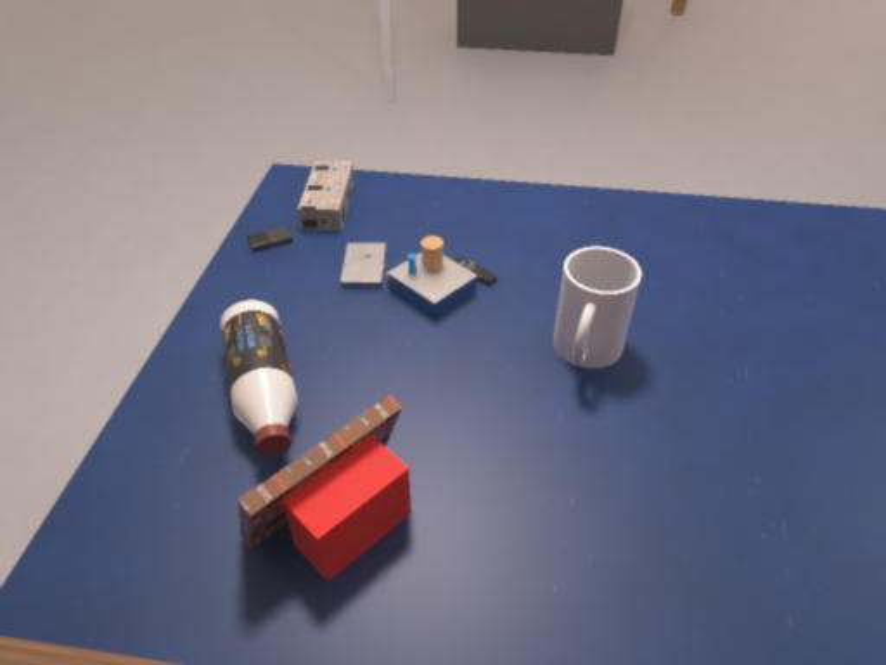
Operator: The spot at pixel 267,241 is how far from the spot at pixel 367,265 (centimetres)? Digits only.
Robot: 14
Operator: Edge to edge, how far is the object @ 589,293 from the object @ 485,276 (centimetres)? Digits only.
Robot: 10
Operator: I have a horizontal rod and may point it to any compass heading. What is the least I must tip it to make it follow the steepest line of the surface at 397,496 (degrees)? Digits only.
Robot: 90
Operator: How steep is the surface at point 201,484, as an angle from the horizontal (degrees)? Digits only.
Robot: 0
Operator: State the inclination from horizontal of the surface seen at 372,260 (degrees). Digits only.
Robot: 1
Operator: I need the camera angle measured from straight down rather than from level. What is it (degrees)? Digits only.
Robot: 47
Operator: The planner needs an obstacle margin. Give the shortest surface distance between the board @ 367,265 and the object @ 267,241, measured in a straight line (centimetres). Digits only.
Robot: 7
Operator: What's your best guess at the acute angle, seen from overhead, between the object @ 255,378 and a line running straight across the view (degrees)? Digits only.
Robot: 71
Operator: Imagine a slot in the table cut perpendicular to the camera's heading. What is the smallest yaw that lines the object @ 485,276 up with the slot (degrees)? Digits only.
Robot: 44
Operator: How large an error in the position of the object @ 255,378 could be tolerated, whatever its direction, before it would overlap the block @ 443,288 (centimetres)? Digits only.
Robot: 13
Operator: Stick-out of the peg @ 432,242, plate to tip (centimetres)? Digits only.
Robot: 3
